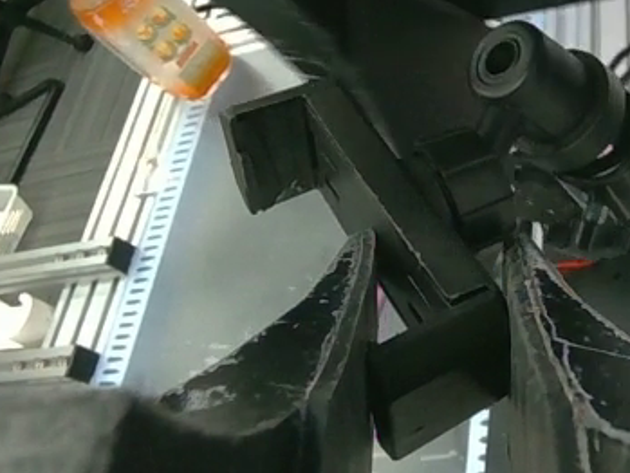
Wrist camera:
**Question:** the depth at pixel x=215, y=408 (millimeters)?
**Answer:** 75 millimeters or so.

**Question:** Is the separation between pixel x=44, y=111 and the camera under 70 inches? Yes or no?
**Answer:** No.

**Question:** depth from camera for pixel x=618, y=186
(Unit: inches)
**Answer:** 7 inches.

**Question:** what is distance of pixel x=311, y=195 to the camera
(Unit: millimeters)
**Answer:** Around 701 millimeters.

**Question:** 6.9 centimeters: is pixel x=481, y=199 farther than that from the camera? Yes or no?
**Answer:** Yes.

